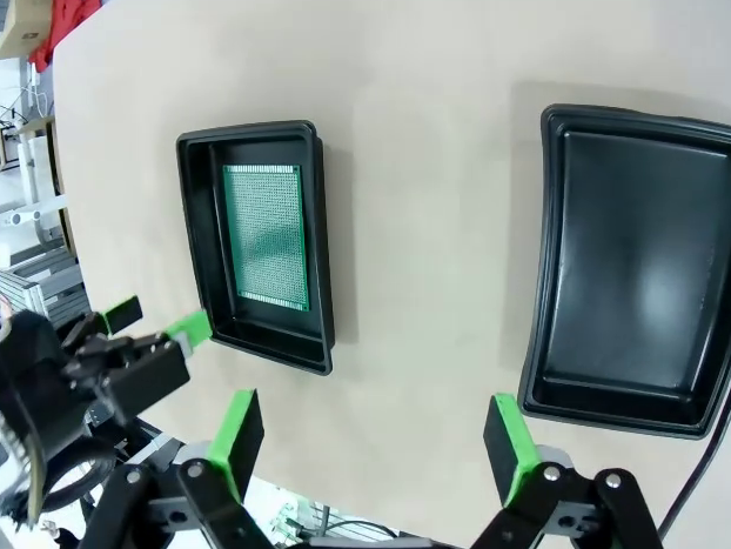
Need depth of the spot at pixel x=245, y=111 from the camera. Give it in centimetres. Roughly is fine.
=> Maybe 31 centimetres.
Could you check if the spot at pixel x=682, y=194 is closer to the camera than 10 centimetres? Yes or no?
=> No.
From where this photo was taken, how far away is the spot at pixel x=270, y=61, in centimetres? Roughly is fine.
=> I'd say 29 centimetres.
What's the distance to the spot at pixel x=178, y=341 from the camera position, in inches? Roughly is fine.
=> 10 inches.
